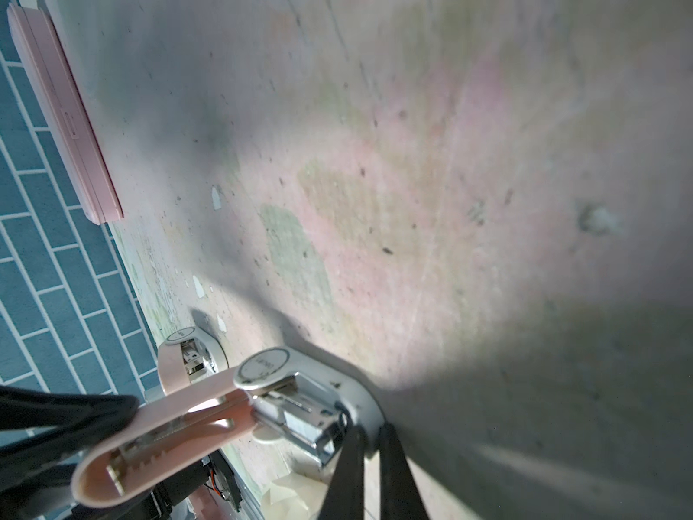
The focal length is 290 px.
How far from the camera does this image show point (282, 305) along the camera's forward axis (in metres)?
0.128

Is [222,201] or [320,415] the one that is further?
[222,201]

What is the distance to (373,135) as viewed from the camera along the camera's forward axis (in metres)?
0.067

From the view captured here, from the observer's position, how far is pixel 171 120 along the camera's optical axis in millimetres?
161

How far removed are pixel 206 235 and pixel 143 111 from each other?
0.087 m

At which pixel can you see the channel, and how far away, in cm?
[305,418], 9.8 cm

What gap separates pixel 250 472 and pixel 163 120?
304 mm

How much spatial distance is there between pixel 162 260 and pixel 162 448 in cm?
23.3

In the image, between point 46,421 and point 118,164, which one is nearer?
point 46,421

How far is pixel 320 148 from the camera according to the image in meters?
0.081

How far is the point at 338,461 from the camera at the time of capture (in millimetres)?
76

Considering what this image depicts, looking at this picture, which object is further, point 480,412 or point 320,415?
point 320,415

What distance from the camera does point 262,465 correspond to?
0.817 ft

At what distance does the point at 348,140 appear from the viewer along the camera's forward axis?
2.87 inches

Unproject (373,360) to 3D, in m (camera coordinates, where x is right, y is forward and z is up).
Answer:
(0.009, 0.091, -0.030)

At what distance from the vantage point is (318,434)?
93mm

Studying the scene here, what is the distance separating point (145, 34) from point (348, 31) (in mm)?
140

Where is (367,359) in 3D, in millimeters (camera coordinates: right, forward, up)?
(7, 93, -30)
